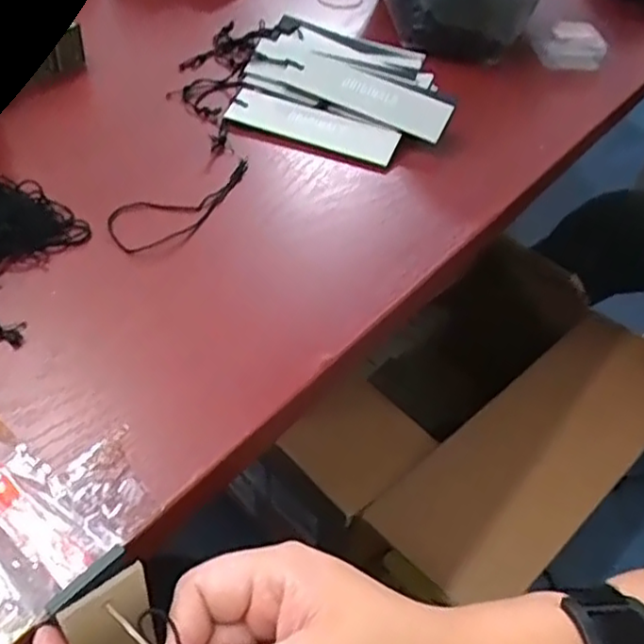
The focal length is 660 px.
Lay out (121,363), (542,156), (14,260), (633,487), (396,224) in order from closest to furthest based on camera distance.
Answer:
1. (14,260)
2. (396,224)
3. (121,363)
4. (542,156)
5. (633,487)

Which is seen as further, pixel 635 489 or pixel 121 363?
pixel 635 489

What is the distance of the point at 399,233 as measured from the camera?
1.653 feet

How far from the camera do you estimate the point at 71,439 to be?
0.693 metres

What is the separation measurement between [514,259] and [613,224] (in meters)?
0.175

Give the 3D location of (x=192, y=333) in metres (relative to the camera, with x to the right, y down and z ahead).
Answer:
(-0.131, 0.011, 0.664)

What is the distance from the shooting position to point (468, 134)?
82.8 cm

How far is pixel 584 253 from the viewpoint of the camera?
3.632 ft

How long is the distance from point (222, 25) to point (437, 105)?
0.255 metres

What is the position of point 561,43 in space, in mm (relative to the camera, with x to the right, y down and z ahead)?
(252, -293, 691)

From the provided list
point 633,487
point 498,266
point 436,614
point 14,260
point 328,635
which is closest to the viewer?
point 328,635

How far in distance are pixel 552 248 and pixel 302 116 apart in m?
0.799

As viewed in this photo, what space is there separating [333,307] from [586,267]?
2.325 feet

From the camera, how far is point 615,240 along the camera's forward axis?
3.454 ft

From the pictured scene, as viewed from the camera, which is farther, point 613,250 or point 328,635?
point 613,250

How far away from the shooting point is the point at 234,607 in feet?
0.808

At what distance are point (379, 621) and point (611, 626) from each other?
3.82 inches

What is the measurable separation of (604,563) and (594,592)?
1.178m

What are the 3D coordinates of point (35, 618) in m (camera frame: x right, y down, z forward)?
(-0.103, 0.106, 0.236)

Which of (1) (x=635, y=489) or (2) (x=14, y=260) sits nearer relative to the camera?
(2) (x=14, y=260)

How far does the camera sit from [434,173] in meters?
0.480

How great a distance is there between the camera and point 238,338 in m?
0.661

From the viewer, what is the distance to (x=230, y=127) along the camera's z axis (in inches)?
19.36
